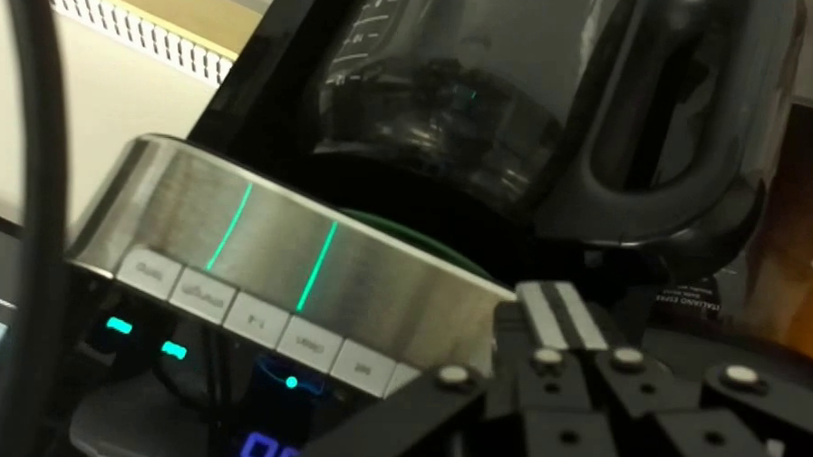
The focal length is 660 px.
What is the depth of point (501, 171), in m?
0.239
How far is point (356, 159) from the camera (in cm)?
24.1
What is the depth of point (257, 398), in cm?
17.9
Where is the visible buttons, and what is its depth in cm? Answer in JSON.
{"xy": [258, 323], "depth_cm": 18.2}
